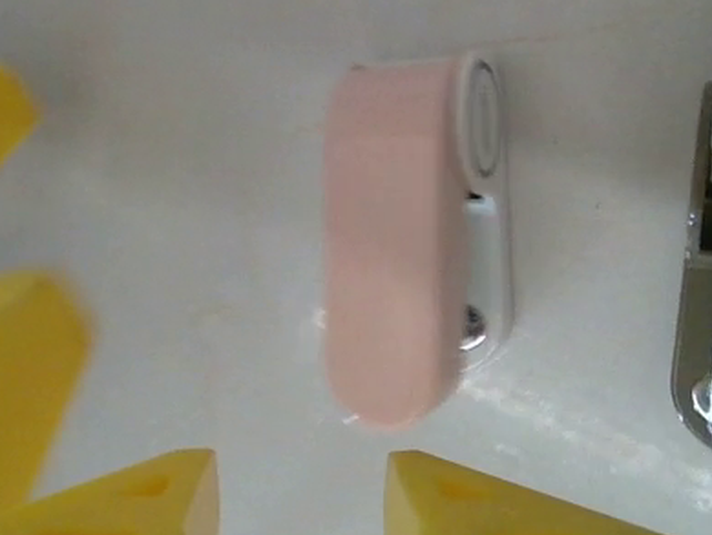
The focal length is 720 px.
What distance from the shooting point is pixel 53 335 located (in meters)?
0.094

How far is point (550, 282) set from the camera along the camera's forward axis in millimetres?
147

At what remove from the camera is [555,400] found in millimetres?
154

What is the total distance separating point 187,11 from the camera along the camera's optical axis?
168 millimetres

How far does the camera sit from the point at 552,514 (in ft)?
0.250

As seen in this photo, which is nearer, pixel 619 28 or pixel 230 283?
pixel 619 28

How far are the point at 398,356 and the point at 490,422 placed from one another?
0.166 feet

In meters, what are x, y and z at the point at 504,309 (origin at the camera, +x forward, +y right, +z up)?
(0.150, 0.030, -0.008)

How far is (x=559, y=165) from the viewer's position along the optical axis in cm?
14.0

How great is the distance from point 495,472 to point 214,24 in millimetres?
121

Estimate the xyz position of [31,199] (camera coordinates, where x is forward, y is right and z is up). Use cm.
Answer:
(21.0, -9.9, 2.1)

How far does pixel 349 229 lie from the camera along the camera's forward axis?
0.123 m

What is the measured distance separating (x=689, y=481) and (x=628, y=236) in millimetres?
49

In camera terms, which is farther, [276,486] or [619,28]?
[276,486]

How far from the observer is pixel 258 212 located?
0.571ft

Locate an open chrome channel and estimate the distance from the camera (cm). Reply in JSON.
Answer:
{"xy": [696, 391], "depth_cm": 12.9}

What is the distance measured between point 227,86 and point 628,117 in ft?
0.293

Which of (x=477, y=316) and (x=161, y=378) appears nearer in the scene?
(x=477, y=316)
